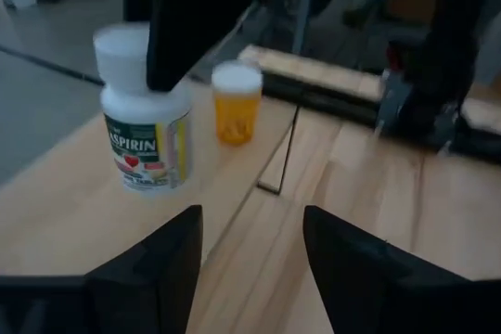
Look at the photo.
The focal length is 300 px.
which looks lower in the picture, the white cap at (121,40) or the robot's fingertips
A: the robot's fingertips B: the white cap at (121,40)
A
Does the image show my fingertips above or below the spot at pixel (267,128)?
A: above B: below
B
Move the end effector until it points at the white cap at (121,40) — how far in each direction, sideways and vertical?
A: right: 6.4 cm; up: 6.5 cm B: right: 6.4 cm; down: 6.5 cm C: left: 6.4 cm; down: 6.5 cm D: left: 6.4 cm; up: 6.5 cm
D
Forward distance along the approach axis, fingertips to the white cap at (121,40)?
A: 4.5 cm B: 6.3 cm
B
